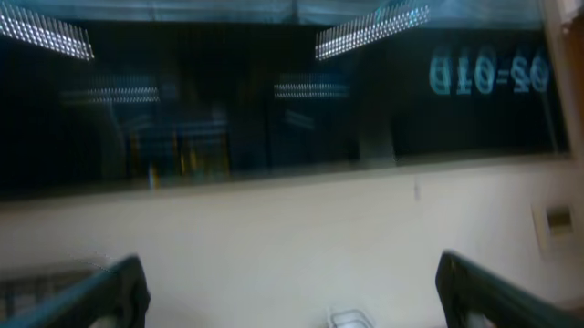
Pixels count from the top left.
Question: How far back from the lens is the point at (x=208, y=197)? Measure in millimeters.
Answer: about 626 millimeters

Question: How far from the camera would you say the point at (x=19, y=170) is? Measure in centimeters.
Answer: about 55.3 centimeters

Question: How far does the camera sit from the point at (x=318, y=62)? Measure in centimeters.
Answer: about 68.6 centimeters

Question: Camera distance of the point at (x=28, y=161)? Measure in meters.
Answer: about 0.557 meters

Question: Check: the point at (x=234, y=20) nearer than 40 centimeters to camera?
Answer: no

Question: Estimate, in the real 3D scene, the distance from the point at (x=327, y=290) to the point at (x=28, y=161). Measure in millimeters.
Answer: about 658 millimeters

